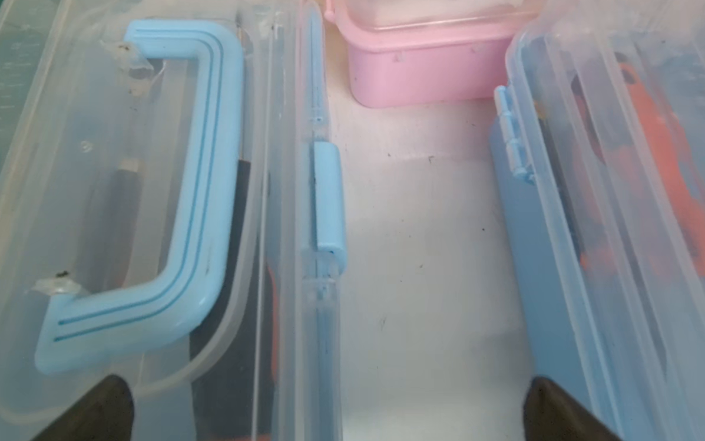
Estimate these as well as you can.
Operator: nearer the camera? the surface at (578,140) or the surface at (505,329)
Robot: The surface at (578,140).
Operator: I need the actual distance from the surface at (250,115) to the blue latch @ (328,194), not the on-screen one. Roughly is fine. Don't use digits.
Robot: Five centimetres.
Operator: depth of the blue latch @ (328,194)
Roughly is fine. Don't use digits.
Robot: Seventeen centimetres.
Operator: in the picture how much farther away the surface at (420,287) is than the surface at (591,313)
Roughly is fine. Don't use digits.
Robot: Nine centimetres.
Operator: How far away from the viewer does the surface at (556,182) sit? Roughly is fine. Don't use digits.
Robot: Seventeen centimetres.
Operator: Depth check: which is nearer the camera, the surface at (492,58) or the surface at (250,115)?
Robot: The surface at (250,115).
